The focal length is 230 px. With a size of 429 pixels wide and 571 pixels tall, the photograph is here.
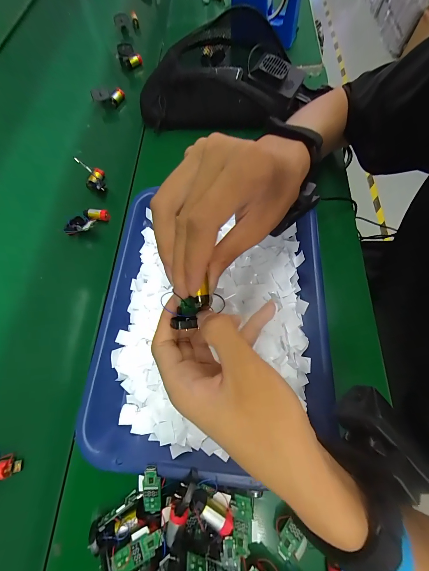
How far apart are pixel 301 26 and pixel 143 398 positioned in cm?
79.4

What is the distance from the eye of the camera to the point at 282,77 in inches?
13.68

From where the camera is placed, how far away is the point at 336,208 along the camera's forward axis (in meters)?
0.326

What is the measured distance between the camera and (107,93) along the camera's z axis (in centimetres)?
44.5

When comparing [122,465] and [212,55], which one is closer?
[122,465]

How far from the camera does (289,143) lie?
0.187 metres

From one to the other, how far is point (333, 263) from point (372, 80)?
21.3cm

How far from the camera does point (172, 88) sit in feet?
1.263

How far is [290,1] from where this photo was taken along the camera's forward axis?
1.434 ft

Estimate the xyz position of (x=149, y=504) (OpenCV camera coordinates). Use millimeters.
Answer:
(-58, 199, 208)

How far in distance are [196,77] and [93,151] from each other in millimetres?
361

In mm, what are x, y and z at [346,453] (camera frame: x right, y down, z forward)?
(84, 108, 147)

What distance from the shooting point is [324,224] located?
13.12 inches

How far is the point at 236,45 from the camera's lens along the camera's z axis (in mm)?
418

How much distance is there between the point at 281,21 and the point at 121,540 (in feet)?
2.708

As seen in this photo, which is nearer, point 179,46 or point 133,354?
point 133,354

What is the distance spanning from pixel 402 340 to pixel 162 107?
49.4 centimetres

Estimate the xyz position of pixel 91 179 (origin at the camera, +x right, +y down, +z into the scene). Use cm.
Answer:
(-20.0, -17.3, 37.3)

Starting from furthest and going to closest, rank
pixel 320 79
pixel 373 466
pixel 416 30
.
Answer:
pixel 416 30 → pixel 320 79 → pixel 373 466

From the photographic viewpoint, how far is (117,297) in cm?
27.5

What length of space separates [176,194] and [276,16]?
1.963ft

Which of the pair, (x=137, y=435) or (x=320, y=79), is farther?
(x=320, y=79)

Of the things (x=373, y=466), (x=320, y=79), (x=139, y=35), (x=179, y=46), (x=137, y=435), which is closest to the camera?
(x=373, y=466)
